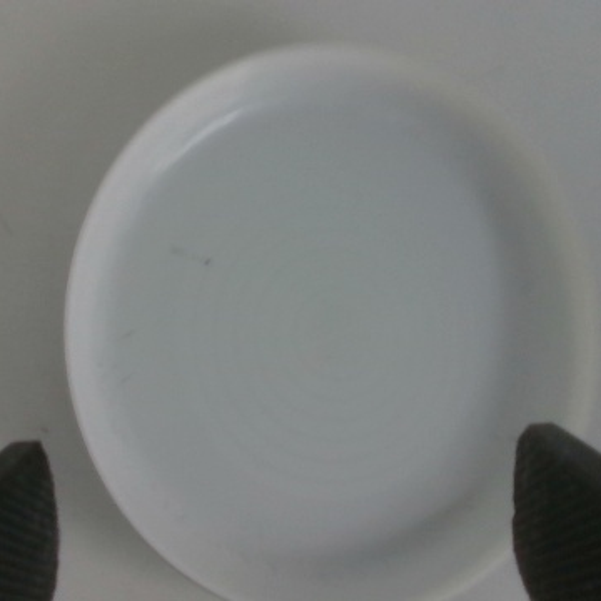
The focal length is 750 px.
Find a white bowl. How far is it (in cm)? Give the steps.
Pixel: (333, 323)
Opposite edges: (65, 323), (595, 323)
Size in the image = 595 - 65 = 530 px
Physical size ≈ 18.7 cm
Distance = focal length · physical size / size in the image = 750 · 18.7 / 530 = 26.5 cm
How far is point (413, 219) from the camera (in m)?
0.282
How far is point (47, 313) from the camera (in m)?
0.242
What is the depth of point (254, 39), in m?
0.278
